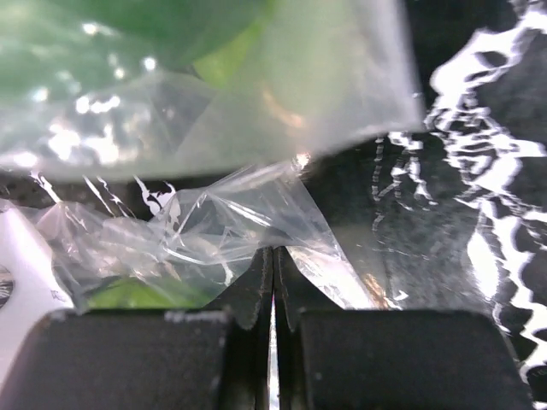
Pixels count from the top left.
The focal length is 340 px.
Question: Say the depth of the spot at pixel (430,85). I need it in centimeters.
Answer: 10.3

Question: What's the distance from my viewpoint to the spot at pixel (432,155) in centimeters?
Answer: 11.4

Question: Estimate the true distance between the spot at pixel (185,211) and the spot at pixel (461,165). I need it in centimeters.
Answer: 12.2

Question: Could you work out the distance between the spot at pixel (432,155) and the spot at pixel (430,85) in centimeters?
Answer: 2.3

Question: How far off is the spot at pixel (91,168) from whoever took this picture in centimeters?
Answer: 17.1

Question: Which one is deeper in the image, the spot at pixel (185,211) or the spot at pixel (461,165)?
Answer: spot at pixel (185,211)

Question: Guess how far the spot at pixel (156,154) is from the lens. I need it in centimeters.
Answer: 15.2

